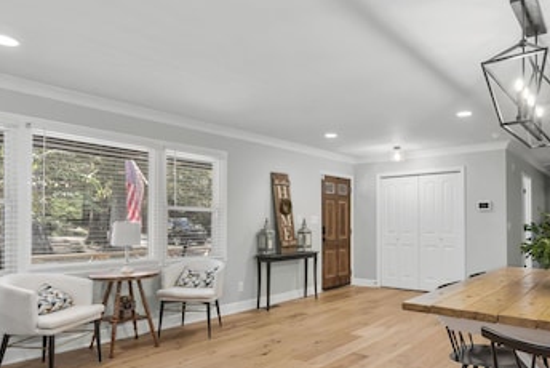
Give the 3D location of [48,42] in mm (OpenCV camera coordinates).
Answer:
(-1467, -926, 3159)

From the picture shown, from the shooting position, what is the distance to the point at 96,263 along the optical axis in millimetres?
4291

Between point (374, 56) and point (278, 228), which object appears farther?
point (278, 228)

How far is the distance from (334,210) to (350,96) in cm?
336

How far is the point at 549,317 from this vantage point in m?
1.36

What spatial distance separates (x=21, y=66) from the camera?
3.64 meters

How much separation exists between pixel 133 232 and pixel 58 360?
1227mm

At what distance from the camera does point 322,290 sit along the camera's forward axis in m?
6.62

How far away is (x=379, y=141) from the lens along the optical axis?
596 centimetres

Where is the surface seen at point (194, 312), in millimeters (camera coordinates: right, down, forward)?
(-894, 1529, 4863)

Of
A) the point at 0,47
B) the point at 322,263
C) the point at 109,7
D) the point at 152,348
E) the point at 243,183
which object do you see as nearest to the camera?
the point at 109,7

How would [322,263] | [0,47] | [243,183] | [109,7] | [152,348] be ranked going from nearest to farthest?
[109,7] → [0,47] → [152,348] → [243,183] → [322,263]

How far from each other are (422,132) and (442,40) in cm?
278

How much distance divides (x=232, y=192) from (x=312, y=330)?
6.91 feet

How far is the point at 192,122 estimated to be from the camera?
507cm

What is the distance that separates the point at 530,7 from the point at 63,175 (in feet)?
13.2

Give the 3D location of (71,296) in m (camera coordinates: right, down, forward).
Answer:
(-1.69, 0.99, 3.76)

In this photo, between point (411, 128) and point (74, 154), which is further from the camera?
point (411, 128)

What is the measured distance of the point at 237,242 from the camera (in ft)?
17.9

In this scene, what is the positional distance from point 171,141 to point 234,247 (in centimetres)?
152

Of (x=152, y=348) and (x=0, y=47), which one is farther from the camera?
(x=152, y=348)

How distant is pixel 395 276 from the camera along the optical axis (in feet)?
22.2

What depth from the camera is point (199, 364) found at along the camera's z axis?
3.40 m
